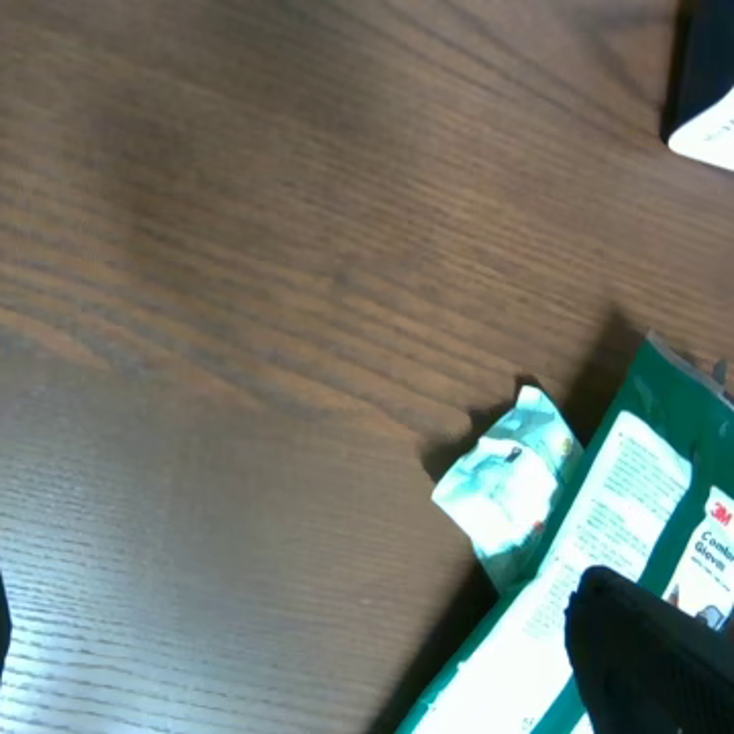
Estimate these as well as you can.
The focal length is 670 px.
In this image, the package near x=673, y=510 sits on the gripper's right.
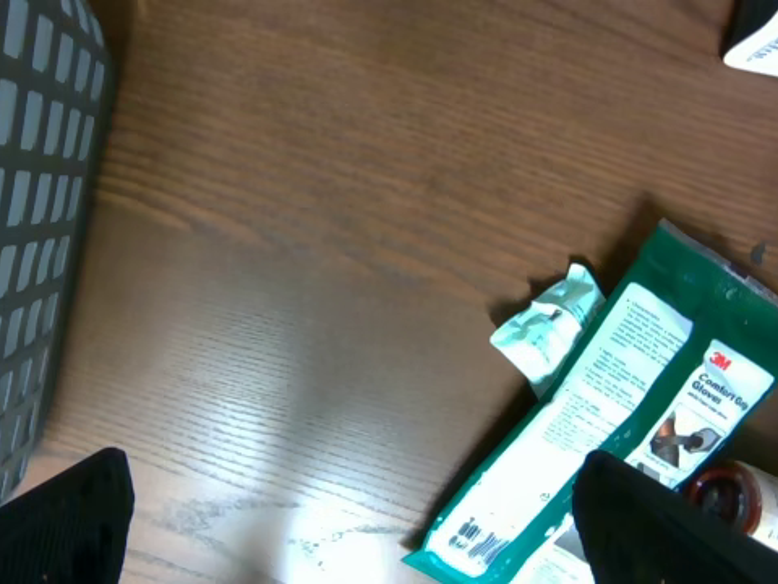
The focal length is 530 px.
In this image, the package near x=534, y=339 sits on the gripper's right.
